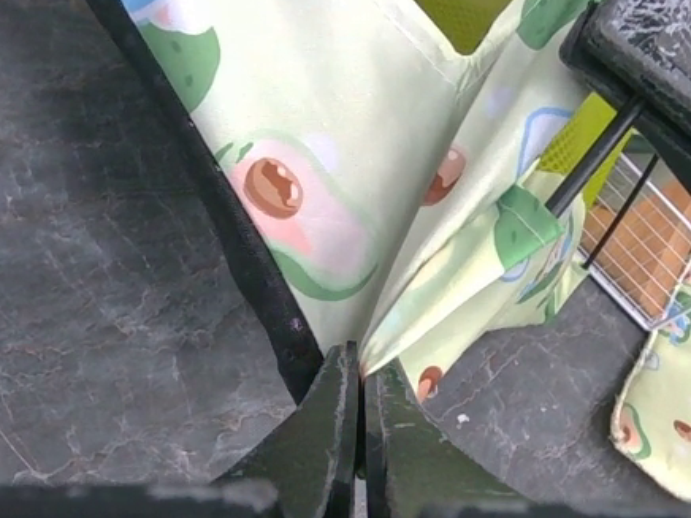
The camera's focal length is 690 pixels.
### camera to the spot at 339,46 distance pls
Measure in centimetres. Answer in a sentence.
The camera sees the spot at 339,46 at a depth of 15.6 cm.

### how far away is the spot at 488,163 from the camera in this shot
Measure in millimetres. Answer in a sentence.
The depth of the spot at 488,163 is 136 mm.

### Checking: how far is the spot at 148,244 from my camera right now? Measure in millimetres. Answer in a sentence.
The distance between the lens and the spot at 148,244 is 348 mm.

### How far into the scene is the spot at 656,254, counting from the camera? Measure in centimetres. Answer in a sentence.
From where the picture was taken, the spot at 656,254 is about 54.1 cm away.

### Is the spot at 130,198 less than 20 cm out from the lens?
No

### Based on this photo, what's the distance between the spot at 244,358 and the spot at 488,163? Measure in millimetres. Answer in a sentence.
The distance from the spot at 244,358 to the spot at 488,163 is 231 mm.

